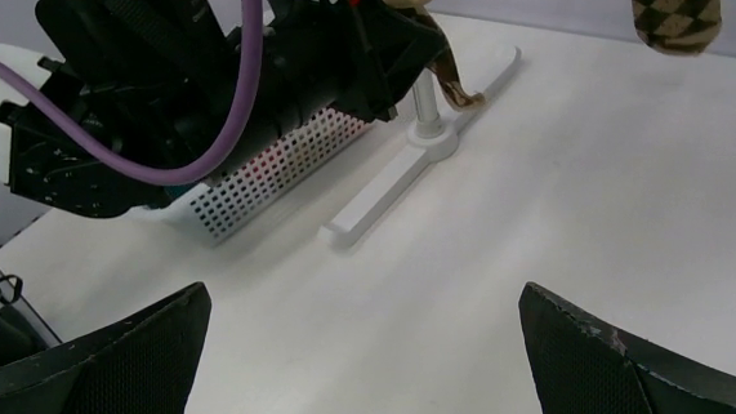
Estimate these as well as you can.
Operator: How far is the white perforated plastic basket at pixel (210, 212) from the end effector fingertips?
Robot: about 41.8 centimetres
